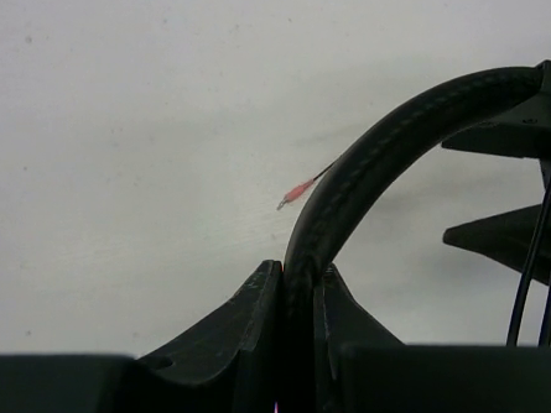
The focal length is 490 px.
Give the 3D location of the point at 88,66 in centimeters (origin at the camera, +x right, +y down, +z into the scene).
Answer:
(-18.6, -14.1, 50.3)

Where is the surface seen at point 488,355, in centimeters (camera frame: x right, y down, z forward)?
(1.5, 1.1, 3.3)

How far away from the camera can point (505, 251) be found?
305 millimetres

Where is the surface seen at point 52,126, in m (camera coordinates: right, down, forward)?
(-0.215, -0.077, 0.488)

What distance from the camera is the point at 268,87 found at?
0.522 m

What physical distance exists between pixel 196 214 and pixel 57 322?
0.160 meters

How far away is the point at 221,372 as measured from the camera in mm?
64

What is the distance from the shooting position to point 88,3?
0.515 m

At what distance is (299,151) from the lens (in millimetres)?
513

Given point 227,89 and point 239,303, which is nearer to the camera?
point 239,303

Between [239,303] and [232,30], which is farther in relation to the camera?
[232,30]

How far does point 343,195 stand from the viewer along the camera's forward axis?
134 mm

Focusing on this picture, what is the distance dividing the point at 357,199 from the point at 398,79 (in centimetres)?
44.9

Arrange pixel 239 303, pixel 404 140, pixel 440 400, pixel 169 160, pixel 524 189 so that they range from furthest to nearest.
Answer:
pixel 524 189 → pixel 169 160 → pixel 404 140 → pixel 239 303 → pixel 440 400

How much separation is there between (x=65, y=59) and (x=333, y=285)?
47.2cm

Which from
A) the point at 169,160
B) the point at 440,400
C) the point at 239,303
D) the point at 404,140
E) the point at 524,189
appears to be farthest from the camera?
the point at 524,189

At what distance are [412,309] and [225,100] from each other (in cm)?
29.5

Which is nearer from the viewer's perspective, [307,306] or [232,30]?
[307,306]

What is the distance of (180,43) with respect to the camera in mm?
518

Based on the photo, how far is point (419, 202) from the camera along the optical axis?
20.45 inches

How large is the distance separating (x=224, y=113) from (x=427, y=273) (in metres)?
0.274

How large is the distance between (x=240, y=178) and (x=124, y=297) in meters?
0.160

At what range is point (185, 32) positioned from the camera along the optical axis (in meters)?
0.521
